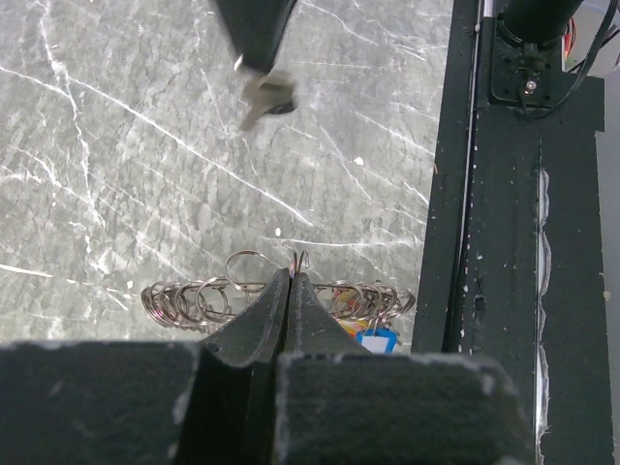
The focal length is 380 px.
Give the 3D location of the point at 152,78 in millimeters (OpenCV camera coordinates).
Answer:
(-173, -173, 417)

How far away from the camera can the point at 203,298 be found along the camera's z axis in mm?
343

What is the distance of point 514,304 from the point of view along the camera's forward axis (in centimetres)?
32.0

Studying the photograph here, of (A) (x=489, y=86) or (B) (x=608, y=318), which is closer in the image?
(B) (x=608, y=318)

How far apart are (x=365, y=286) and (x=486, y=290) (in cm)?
10.5

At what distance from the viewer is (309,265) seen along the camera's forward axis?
34.1 centimetres

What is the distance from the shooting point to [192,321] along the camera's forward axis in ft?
1.103

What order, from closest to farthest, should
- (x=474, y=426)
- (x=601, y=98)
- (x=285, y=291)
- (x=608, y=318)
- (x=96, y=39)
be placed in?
(x=474, y=426)
(x=285, y=291)
(x=608, y=318)
(x=601, y=98)
(x=96, y=39)

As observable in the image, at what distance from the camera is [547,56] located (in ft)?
1.288

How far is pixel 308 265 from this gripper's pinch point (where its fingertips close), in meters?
0.192

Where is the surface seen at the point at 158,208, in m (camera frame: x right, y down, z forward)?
(-0.145, -0.025, 0.366)

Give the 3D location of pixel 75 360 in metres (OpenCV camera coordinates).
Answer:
(-0.020, 0.011, 0.033)

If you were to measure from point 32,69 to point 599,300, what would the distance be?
0.624 meters

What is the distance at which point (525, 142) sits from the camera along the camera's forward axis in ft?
1.210

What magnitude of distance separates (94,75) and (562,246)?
51.2 cm

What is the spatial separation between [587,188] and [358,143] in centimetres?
21.7

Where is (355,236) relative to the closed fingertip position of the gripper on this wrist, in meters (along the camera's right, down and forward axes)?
(0.048, -0.016, 0.199)

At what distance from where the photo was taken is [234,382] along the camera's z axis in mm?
44

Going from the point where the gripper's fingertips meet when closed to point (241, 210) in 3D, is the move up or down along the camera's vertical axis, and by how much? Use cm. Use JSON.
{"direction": "up", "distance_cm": 4.1}

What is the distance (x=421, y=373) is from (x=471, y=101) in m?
0.424

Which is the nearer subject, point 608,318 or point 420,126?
point 608,318

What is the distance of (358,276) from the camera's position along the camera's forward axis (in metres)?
0.336

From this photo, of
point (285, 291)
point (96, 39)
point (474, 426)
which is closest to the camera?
point (474, 426)

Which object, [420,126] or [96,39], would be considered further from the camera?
[96,39]

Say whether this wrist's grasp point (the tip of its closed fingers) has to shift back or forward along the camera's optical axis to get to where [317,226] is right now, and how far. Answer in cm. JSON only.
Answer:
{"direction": "forward", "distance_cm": 20.4}

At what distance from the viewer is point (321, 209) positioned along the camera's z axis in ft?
1.177

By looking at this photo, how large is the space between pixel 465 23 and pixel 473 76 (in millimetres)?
75
